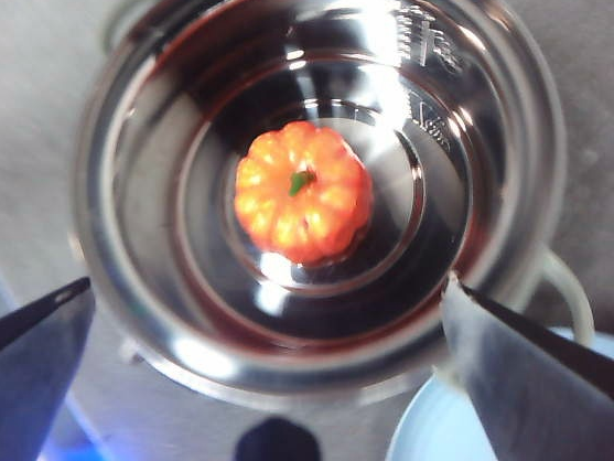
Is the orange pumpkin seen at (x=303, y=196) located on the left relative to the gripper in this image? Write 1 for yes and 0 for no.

0

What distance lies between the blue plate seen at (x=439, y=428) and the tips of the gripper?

23 centimetres

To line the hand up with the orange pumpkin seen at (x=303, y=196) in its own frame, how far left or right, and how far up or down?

2 centimetres to the right, then 2 centimetres down

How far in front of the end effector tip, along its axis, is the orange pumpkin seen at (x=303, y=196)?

13 centimetres

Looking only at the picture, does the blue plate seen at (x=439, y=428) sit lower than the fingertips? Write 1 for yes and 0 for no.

1

